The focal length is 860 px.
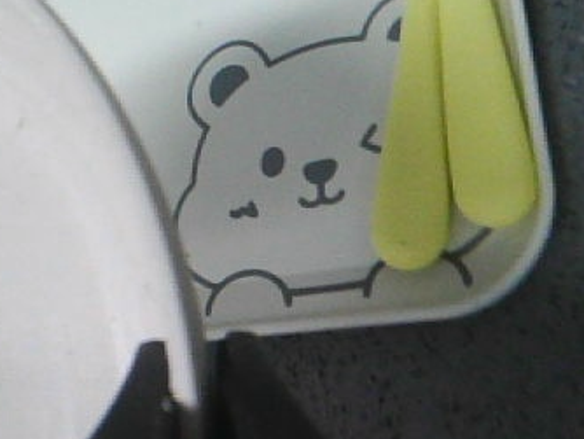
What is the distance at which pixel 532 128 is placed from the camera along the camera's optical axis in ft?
0.798

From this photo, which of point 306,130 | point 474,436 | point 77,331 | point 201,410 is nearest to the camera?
point 201,410

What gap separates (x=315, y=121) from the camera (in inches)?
11.34

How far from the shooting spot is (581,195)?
24.7cm

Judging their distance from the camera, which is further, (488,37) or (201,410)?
(488,37)

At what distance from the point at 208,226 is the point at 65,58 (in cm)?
16.8

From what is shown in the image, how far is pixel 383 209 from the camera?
0.860ft

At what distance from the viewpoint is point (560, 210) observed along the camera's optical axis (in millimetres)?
248

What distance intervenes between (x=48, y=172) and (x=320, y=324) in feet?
0.424

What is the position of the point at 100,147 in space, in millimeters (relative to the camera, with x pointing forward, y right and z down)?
(129, -29, -11)

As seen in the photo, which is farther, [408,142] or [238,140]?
[238,140]

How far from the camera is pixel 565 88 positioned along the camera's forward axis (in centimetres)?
25.7

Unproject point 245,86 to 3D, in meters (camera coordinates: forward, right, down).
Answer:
(0.306, -0.016, -0.047)

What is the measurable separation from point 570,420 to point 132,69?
20.0 cm

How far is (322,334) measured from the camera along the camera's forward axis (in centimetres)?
26.8

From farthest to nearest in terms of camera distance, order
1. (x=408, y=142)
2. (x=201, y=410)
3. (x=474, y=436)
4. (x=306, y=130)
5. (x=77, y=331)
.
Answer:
(x=306, y=130)
(x=408, y=142)
(x=474, y=436)
(x=77, y=331)
(x=201, y=410)

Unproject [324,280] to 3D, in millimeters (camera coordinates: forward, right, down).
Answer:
(268, 10, 19)

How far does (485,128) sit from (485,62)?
2.0 cm

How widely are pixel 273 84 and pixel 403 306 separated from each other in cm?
9.5

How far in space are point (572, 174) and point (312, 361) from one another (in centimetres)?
9.2

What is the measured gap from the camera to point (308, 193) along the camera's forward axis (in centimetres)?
28.1

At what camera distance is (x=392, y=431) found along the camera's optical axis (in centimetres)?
25.0

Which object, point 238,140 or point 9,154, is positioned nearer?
point 9,154
